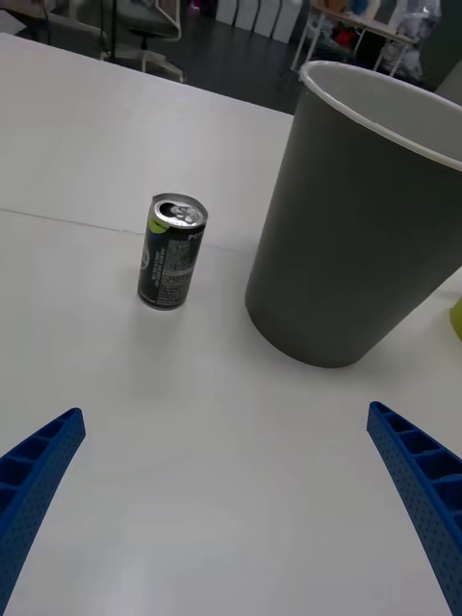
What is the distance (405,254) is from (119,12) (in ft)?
10.571

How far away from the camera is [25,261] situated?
1.259 ft

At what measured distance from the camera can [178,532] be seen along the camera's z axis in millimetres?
257

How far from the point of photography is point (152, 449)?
0.954 ft

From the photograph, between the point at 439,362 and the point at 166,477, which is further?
the point at 439,362

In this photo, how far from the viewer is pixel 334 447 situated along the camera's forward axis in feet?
1.098

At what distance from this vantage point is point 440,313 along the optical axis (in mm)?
524

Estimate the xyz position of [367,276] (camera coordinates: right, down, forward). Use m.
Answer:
(0.108, -0.026, 0.297)

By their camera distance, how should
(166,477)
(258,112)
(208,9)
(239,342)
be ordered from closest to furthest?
(166,477) < (239,342) < (258,112) < (208,9)

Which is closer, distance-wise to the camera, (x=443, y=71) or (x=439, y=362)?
(x=439, y=362)

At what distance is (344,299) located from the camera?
1.052 ft

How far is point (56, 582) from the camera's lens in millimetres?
223

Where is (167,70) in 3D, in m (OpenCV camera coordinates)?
(-0.528, -2.048, 3.211)

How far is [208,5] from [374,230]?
601.6 cm

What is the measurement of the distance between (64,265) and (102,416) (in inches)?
7.04

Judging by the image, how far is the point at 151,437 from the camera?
0.974ft

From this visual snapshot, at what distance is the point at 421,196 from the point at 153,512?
27.7cm
